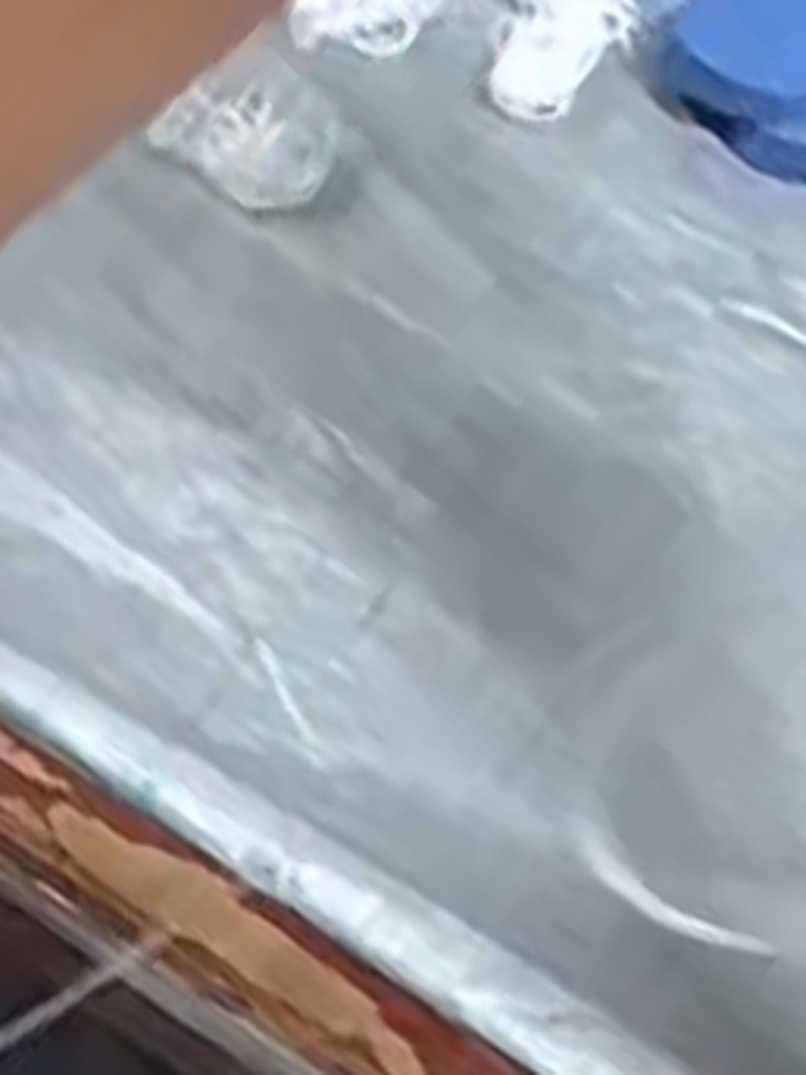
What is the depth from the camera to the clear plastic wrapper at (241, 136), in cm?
47.1
